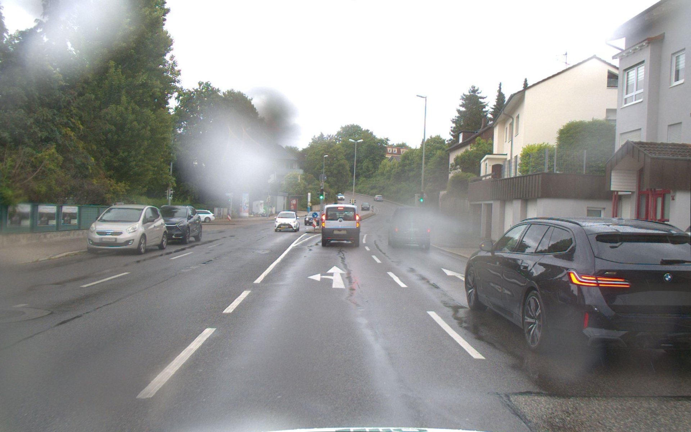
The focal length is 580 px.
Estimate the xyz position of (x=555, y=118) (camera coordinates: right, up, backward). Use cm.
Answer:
(1307, 572, -3725)

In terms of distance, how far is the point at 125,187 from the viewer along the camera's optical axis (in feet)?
93.3

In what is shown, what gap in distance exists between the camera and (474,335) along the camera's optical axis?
746 cm

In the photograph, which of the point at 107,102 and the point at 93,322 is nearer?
the point at 93,322

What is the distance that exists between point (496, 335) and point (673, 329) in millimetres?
2398

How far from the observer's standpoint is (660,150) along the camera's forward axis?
19.8 metres

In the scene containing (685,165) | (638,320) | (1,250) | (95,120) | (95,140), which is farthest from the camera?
(95,140)

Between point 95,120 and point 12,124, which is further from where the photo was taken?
point 95,120

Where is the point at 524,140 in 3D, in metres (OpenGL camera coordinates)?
(11.34, 4.47, -37.92)

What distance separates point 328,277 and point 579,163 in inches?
737

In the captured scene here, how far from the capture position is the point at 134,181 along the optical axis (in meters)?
30.4

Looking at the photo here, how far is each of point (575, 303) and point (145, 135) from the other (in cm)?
2812

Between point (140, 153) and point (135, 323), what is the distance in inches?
933

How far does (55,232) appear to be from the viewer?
21.9 meters

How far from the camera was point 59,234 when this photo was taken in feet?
72.6

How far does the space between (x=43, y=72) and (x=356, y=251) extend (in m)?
14.4

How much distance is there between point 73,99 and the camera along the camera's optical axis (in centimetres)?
2497

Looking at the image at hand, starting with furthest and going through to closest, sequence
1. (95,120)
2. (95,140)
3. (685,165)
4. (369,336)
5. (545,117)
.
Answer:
(545,117), (95,140), (95,120), (685,165), (369,336)

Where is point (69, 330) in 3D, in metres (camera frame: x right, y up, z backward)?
(-3.58, -1.44, -7.40)

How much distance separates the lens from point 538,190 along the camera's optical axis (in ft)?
89.9

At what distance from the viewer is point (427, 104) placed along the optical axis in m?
45.5

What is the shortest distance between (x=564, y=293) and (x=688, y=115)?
21.0 m
